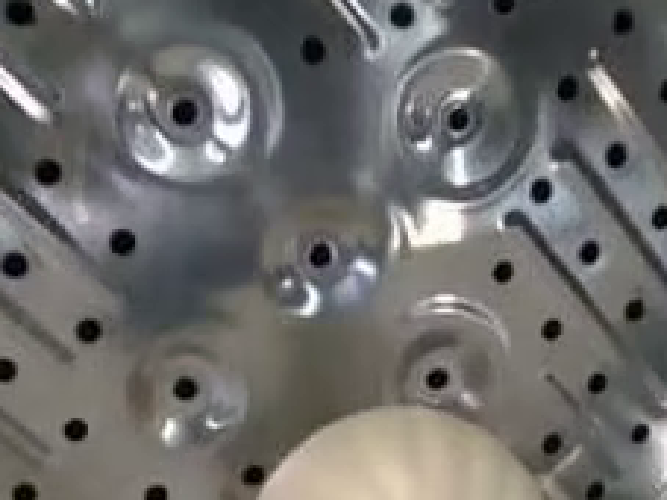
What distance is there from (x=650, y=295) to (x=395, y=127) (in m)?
0.094

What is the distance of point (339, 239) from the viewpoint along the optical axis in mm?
261

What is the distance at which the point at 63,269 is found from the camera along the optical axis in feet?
0.814

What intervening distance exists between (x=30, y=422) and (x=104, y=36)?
3.95 inches

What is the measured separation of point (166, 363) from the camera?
25.7 cm

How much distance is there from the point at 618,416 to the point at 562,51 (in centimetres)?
11.0

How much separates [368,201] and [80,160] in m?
0.075

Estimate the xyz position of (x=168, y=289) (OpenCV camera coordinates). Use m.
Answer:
(-0.043, 0.011, 0.254)

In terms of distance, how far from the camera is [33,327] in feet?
0.818

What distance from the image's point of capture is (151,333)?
25.5 cm

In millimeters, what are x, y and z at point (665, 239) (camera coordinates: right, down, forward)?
(98, -3, 283)

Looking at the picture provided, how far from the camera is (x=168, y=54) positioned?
24.4cm

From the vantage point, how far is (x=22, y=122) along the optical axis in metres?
0.240

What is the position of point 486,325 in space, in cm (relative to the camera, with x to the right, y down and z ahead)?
(4.4, 2.2, 27.4)

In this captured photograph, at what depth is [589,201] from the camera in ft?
0.902

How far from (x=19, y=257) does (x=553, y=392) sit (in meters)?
0.155

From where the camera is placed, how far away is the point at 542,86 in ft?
0.873
